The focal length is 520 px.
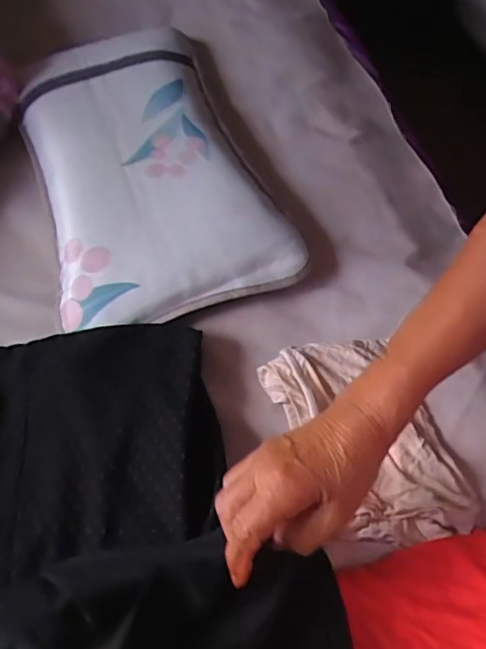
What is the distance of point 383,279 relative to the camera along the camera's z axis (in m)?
0.55

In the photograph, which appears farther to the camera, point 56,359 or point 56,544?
point 56,359

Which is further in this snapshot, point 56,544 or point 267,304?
point 267,304

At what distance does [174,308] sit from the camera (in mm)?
516

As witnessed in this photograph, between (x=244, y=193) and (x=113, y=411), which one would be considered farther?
(x=244, y=193)

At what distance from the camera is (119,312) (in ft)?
1.66

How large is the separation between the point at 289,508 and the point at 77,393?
24.1 cm

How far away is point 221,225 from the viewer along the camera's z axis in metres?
0.54

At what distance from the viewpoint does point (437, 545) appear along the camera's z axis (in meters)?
0.41

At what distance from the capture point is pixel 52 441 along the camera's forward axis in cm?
43.9

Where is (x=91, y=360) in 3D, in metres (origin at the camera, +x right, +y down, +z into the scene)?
(-0.140, 0.033, 0.479)

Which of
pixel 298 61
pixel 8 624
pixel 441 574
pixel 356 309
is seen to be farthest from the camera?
pixel 298 61

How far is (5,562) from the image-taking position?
39.5 centimetres

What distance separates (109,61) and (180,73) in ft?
0.32

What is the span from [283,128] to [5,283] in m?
0.38

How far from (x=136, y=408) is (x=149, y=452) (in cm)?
4.4

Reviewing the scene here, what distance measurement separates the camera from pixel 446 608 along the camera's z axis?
0.40 metres

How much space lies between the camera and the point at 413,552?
416 millimetres

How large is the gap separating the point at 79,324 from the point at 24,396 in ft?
0.29

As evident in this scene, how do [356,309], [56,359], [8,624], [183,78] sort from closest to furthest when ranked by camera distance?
[8,624], [56,359], [356,309], [183,78]

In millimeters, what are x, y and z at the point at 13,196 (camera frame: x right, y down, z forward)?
(-279, -155, 633)

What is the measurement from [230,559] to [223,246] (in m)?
0.31

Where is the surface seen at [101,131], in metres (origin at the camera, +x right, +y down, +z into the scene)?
(-0.164, -0.223, 0.604)
